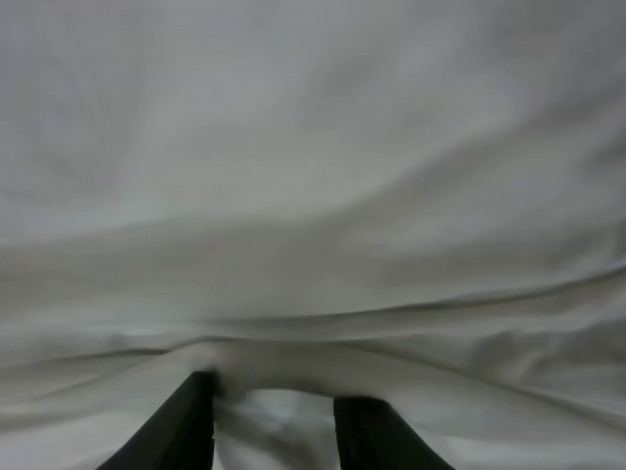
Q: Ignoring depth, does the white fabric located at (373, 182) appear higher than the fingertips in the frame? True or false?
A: True.
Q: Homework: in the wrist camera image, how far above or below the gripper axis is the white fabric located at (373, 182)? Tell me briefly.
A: Moving 45 millimeters up aligns it.
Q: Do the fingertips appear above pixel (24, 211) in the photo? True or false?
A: False.
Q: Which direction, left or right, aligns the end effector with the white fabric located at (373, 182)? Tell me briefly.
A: Looks like right.
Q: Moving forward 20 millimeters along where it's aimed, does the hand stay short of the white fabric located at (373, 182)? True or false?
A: False.
